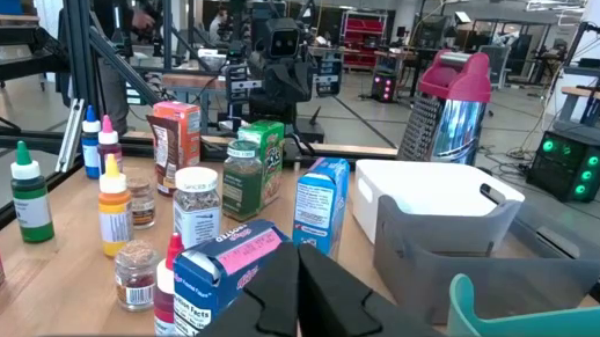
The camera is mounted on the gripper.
If the wrist turned the camera away from the yellow bottle seen at (115,198), would it be turning left or right?
(a) left (b) right
b
Which gripper side, right or left, should face away from the yellow bottle seen at (115,198) for a sideways push, as the camera sees it?
(a) right (b) left
a
Suppose the lid seen at (197,178) stays put and the gripper edges left from the camera's view. Does the gap between them shrink?
(a) yes (b) no
a
If someone looks at this photo as it is, which side, left or right, should they search for the lid seen at (197,178)?
(a) left (b) right
a
